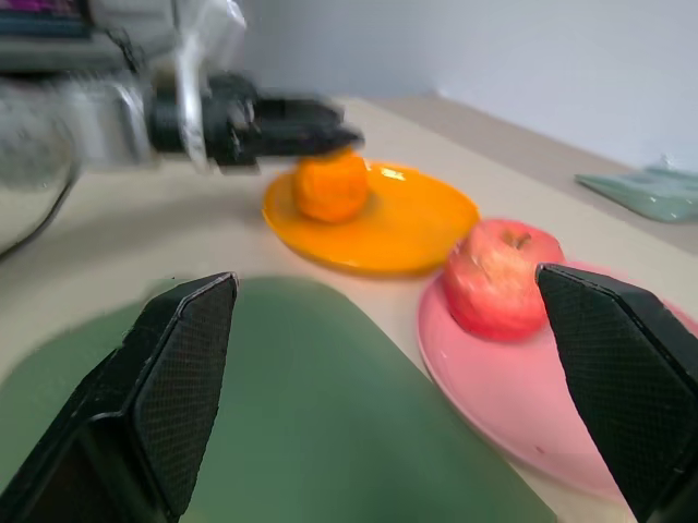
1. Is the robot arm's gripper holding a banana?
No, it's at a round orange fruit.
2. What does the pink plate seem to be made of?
It seems to be made of smooth plastic.
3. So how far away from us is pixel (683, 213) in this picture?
Approximately 19.1 inches
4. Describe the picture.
A robot arm holds an orange fruit over a plate on a pale table, with an apple on another plate and a flat green surface between the black gripper jaws in front.
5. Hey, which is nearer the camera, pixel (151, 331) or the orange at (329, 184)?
Pixel (151, 331)
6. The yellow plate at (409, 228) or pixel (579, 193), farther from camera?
Pixel (579, 193)
